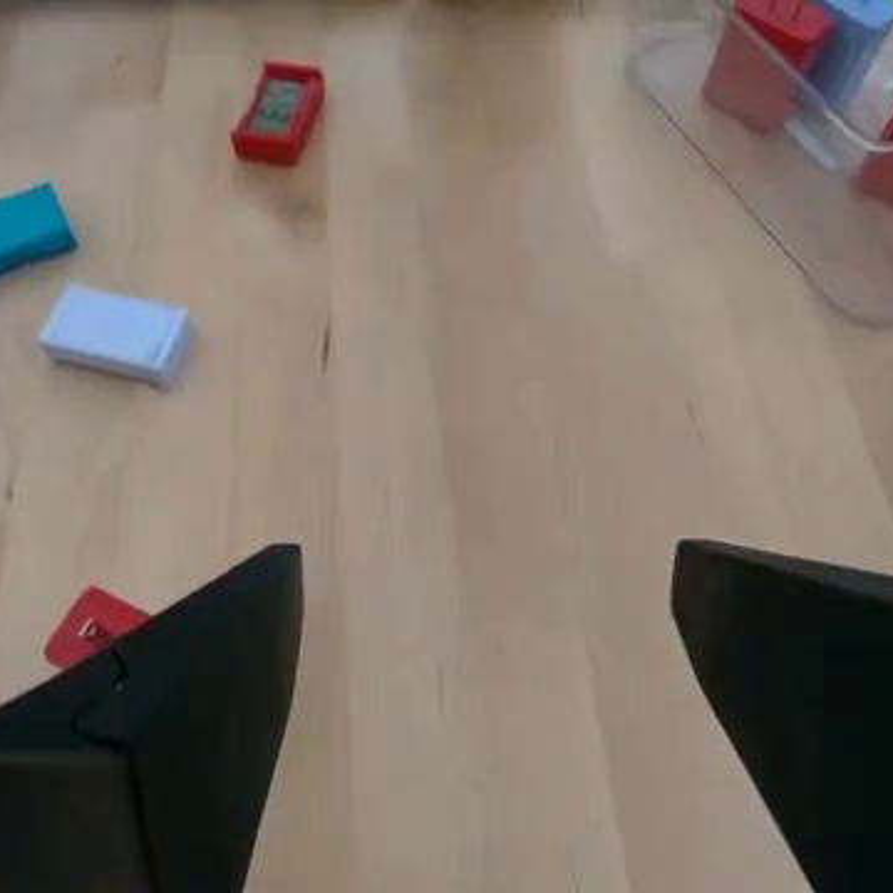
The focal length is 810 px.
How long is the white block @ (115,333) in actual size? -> ~66 mm.
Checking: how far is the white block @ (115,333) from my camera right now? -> ~367 mm.
